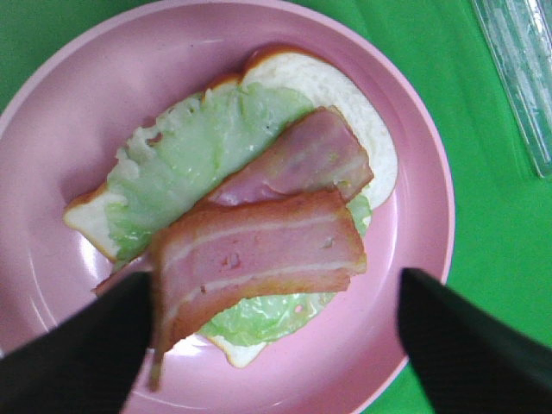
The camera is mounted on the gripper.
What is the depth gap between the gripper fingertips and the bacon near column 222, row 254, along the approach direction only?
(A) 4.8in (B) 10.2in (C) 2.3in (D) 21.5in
(C)

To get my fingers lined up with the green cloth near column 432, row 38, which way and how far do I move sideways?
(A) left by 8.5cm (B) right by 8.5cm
(B)

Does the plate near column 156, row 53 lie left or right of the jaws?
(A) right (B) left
(B)

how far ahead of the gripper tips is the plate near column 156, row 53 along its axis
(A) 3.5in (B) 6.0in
(A)

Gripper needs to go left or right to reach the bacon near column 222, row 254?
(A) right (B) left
(B)

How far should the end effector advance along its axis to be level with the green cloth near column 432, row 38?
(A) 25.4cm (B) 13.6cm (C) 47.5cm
(B)

